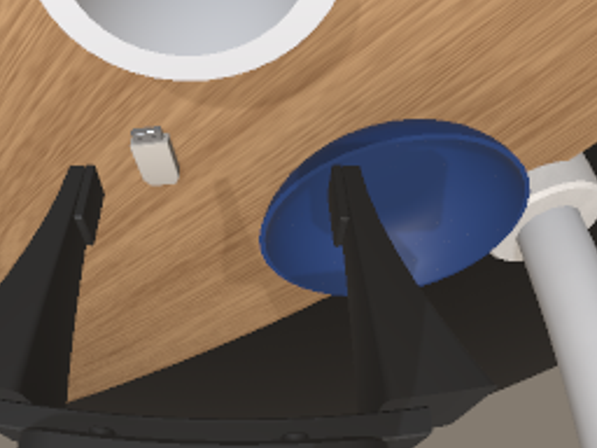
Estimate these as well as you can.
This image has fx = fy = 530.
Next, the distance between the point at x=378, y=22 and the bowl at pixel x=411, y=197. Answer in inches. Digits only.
5.0
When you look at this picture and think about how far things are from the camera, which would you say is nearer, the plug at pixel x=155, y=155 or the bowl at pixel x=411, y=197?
plug
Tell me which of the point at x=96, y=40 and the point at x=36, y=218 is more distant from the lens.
point at x=36, y=218
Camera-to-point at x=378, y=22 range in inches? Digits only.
8.4
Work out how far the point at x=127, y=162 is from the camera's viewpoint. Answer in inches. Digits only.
10.7
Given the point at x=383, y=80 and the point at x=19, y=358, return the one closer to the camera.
point at x=19, y=358
